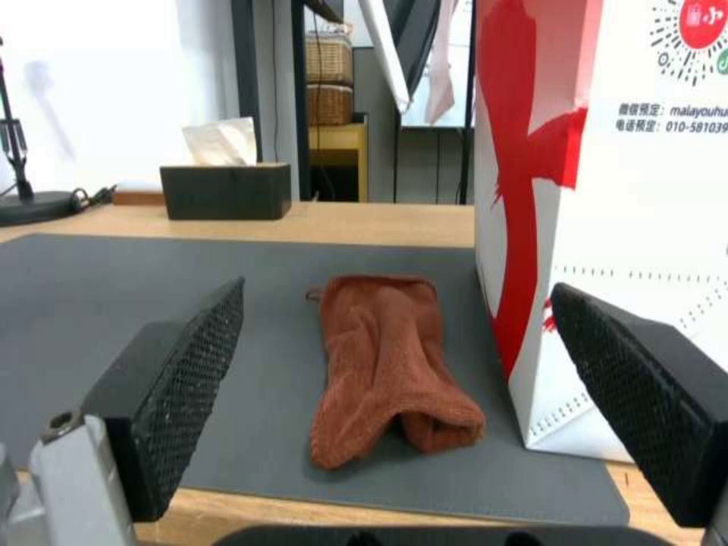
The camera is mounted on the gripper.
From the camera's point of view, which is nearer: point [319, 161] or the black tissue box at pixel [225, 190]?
the black tissue box at pixel [225, 190]
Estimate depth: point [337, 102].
216.6 centimetres from the camera.
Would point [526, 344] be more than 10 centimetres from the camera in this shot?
yes
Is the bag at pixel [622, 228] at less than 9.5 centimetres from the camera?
no
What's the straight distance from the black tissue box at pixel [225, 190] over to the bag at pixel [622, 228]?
They're about 67.6 centimetres apart.
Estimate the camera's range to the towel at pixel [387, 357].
25.4 centimetres, roughly.
